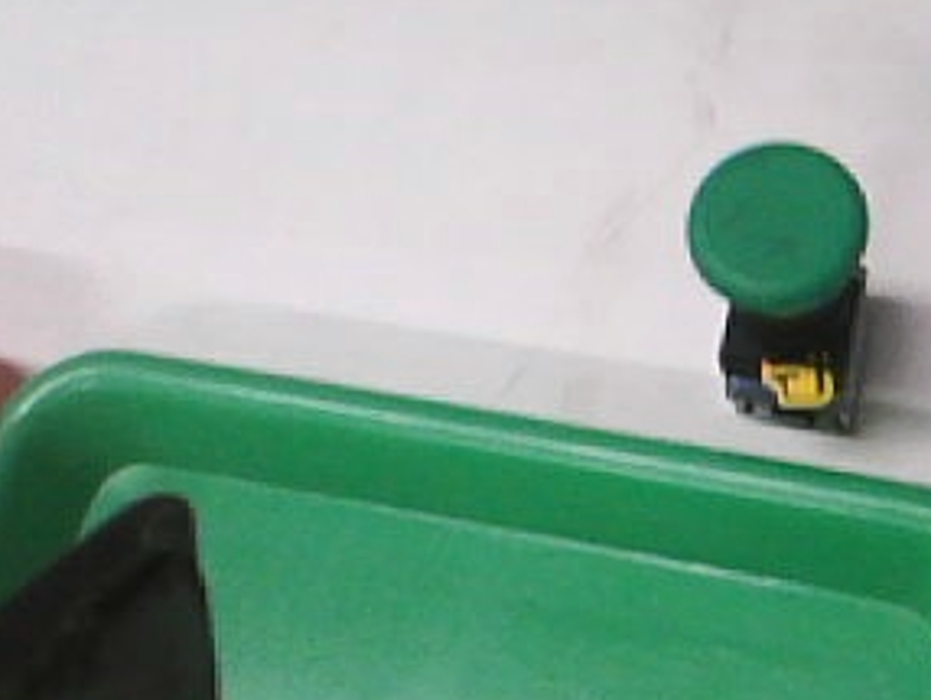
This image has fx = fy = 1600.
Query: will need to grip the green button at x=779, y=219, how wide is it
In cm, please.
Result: 3.7
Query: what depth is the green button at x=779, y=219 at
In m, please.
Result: 0.331
